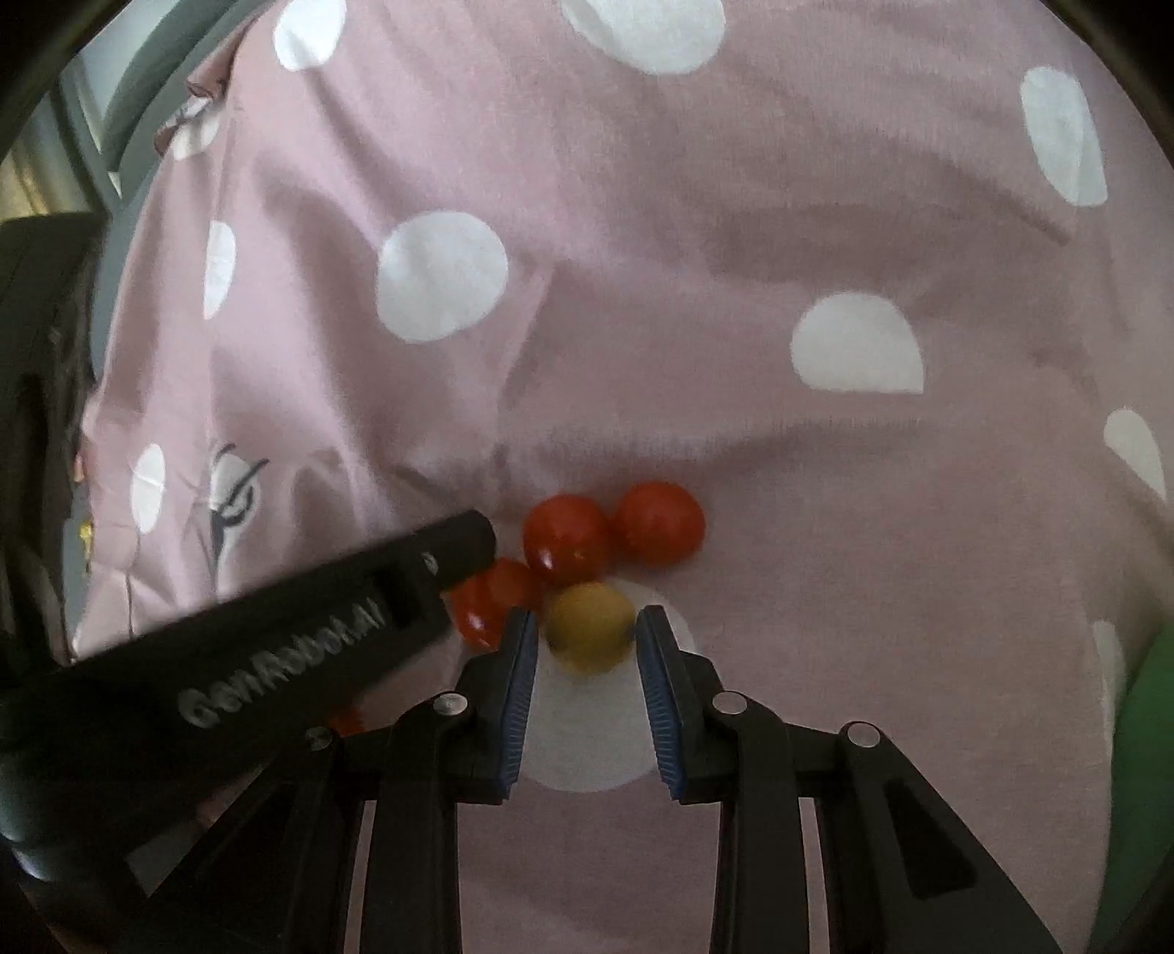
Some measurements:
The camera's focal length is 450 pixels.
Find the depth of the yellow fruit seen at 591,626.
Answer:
The yellow fruit seen at 591,626 is at a depth of 11.8 cm.
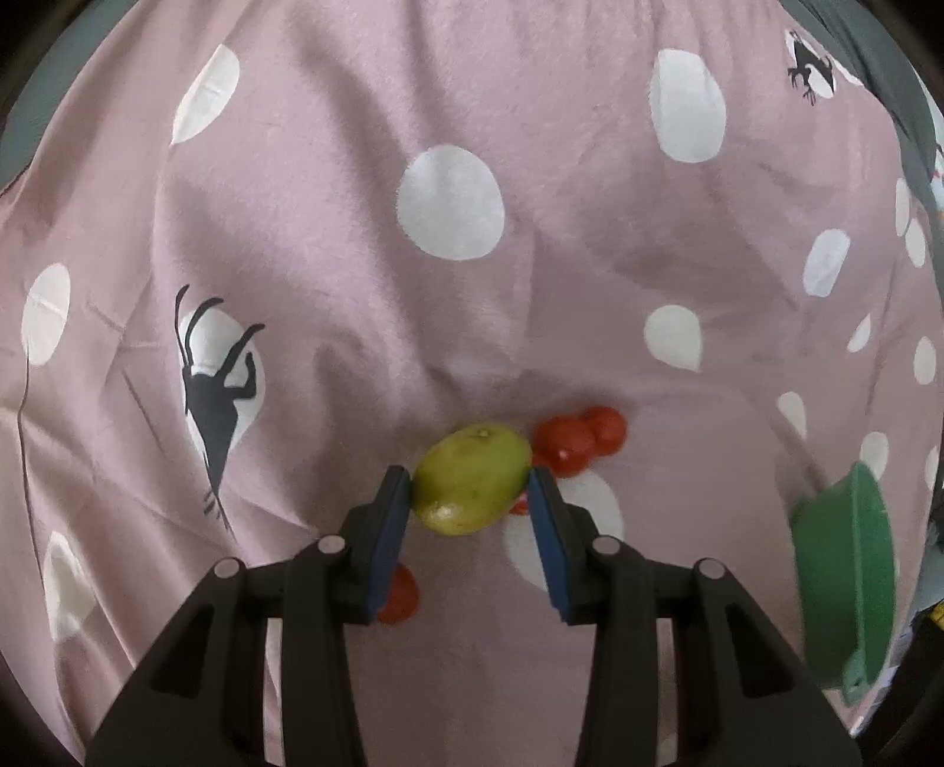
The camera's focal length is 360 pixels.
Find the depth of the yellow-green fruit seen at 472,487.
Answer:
The yellow-green fruit seen at 472,487 is at a depth of 11.2 cm.
